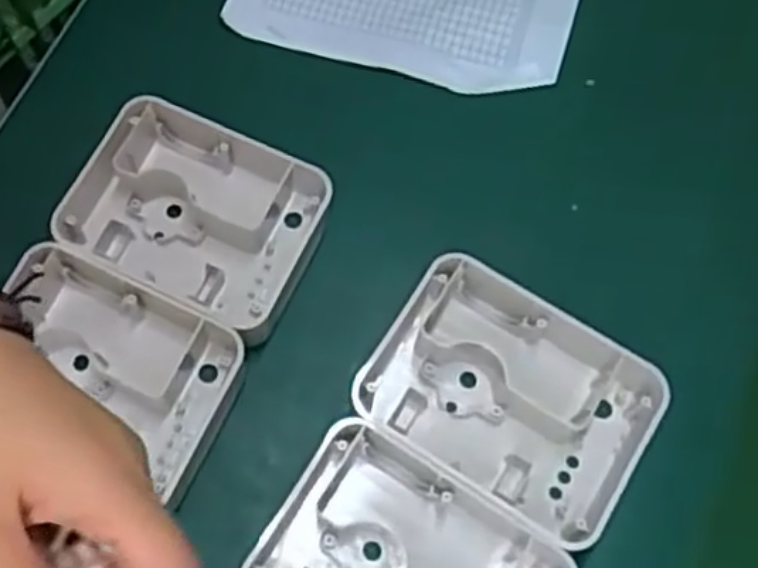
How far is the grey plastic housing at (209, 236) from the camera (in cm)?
50.5
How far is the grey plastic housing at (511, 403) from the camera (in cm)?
45.6
